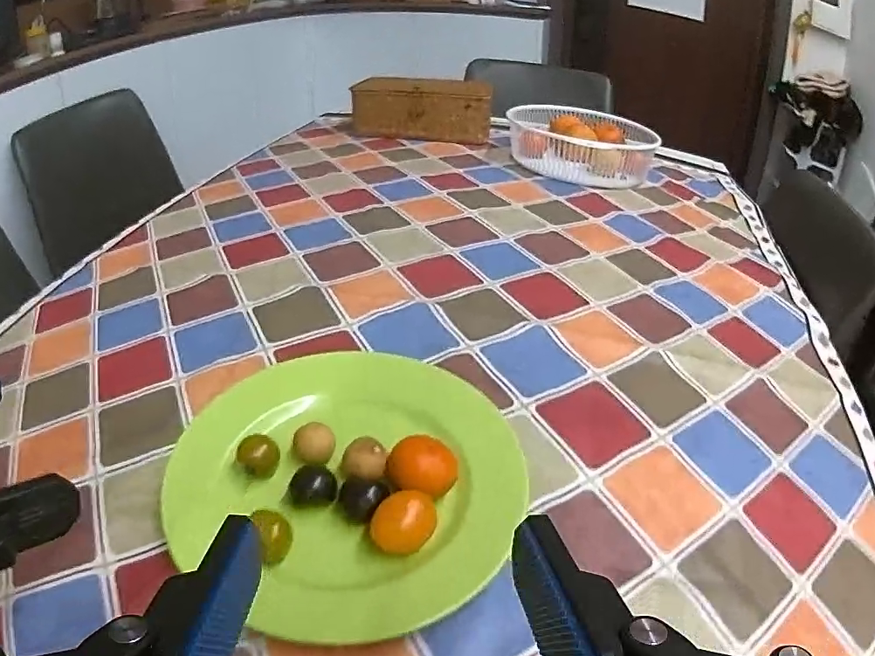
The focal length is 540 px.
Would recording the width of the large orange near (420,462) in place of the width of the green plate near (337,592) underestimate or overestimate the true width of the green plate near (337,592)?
underestimate
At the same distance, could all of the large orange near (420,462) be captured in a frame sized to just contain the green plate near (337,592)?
yes
